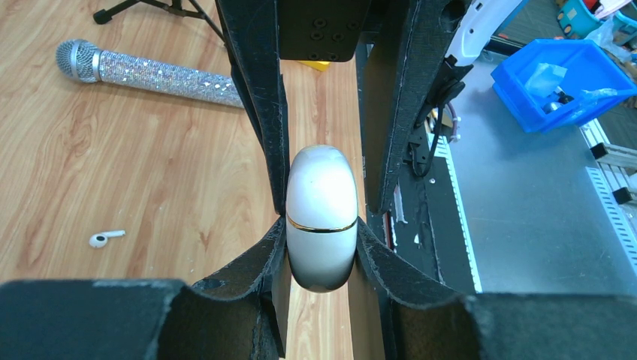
the glittery microphone camera range: 41 cm
the glittery microphone side-to-side offset: 22 cm left
the case distance from fingertips: 5 cm
